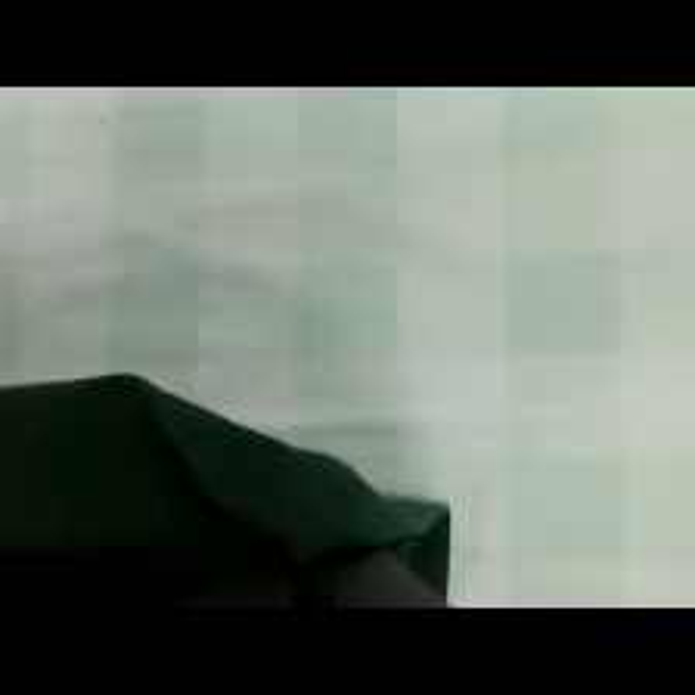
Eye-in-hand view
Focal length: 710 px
A string stretched from the spot at pixel (637,398) to the spot at pixel (243,296) would measure 15.0 centimetres.
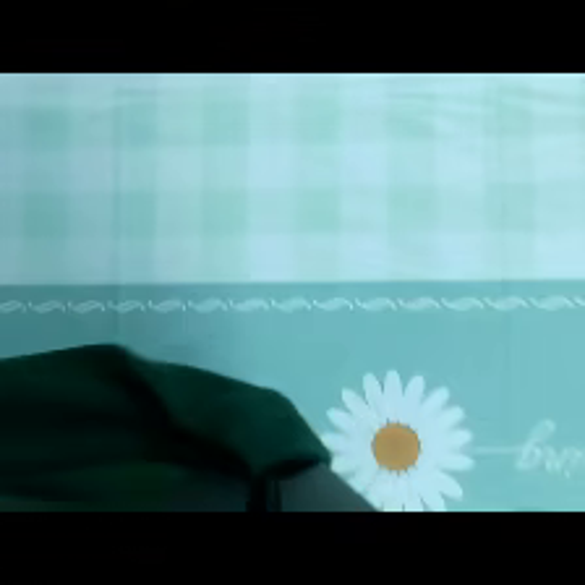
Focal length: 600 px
A string stretched from the spot at pixel (484,197) to the spot at pixel (142,121) would measure 31.0 centimetres.
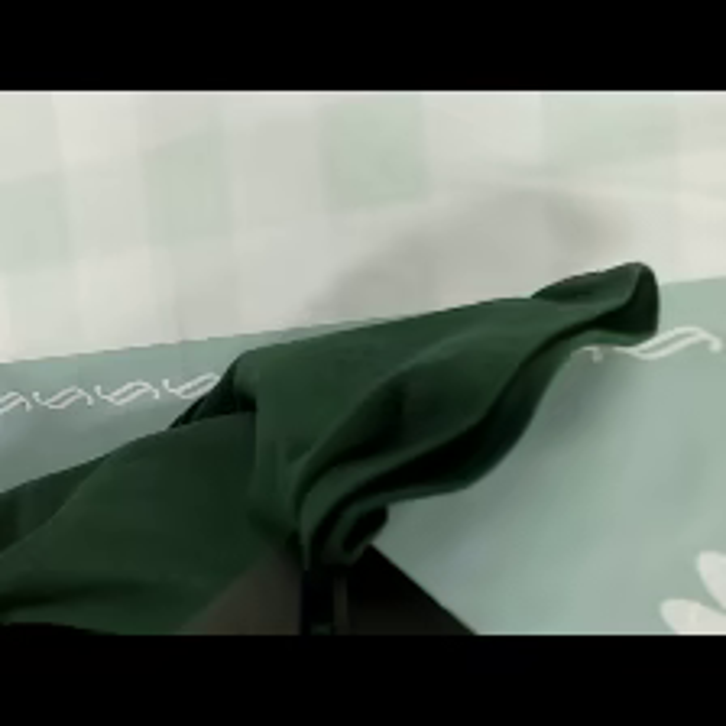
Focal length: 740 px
A string stretched from the spot at pixel (322,196) to the spot at pixel (205,144) would measure 5.5 centimetres.
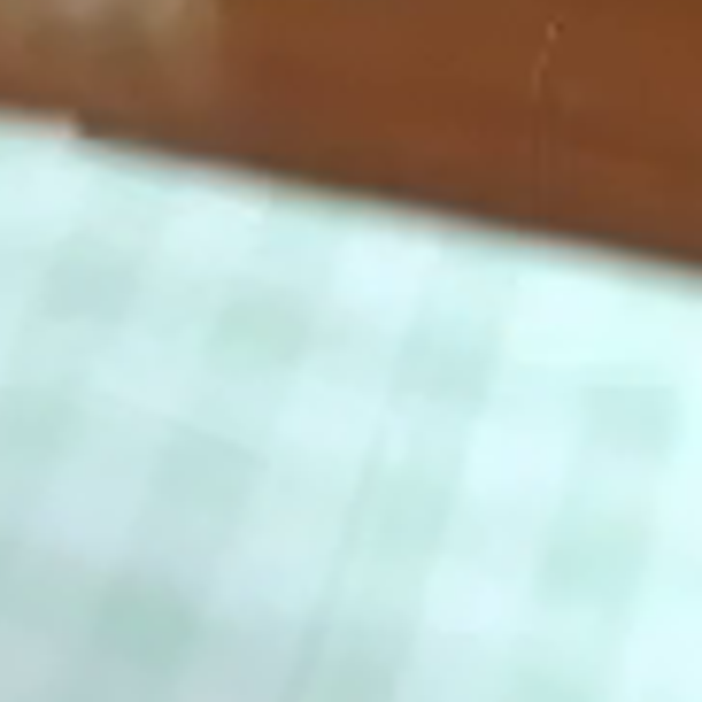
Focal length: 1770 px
A string stretched from the spot at pixel (405,559) to the spot at pixel (590,96) would measure 25.3 centimetres.
